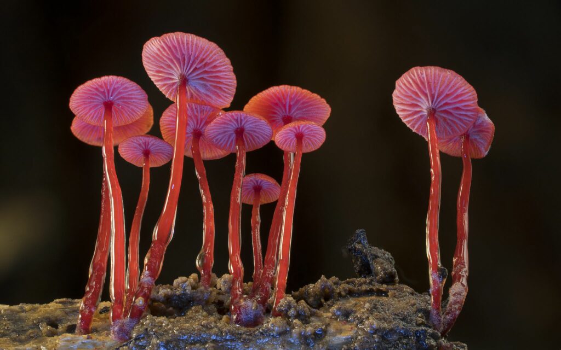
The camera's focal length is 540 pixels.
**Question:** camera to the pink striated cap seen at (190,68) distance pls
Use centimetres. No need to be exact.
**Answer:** 5

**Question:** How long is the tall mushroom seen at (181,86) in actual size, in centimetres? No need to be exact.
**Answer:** 3

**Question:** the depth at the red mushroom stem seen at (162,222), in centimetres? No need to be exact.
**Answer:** 5

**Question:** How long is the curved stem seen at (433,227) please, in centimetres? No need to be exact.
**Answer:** 2

